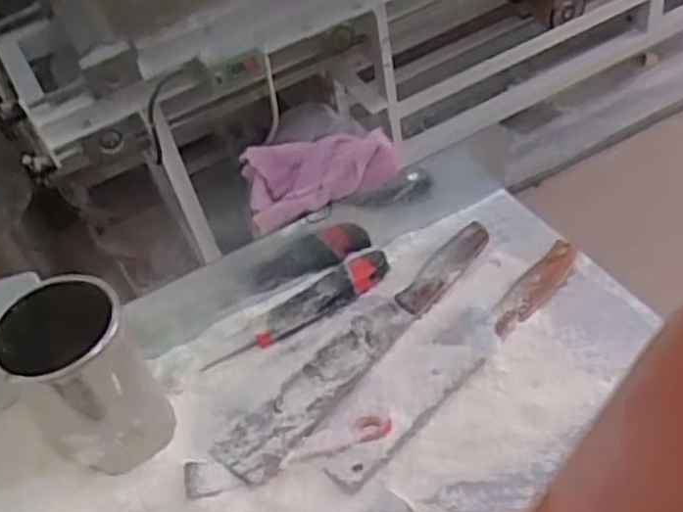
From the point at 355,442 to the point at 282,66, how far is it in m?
1.109

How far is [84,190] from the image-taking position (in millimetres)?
1906

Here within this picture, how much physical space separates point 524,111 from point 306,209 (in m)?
1.605

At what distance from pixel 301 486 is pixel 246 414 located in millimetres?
88

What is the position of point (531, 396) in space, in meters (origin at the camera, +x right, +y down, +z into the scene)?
(0.154, 0.115, 0.635)

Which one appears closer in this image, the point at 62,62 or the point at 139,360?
the point at 139,360

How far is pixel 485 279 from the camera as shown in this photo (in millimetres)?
731

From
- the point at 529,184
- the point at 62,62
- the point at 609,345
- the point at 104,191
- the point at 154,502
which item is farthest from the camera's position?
the point at 529,184

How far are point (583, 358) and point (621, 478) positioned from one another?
31.9cm

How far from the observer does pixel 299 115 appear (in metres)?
1.828

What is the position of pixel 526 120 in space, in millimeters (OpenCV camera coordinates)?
(514, -375, 2187)

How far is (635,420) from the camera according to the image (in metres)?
0.363

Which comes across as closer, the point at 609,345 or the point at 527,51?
the point at 609,345

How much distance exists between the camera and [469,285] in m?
0.722

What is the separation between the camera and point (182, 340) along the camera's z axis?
28.55 inches

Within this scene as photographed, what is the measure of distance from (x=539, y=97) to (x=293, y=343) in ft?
5.422

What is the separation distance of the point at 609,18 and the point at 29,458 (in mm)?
1939

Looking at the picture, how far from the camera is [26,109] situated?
1.297m

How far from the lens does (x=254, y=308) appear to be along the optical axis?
73.3cm

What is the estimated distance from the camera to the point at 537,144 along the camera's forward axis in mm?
2251

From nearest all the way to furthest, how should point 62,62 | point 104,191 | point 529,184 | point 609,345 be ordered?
point 609,345 → point 62,62 → point 104,191 → point 529,184

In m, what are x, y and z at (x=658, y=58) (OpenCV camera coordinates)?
(0.957, -0.598, 2.385)

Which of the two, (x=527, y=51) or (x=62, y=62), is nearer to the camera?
(x=62, y=62)
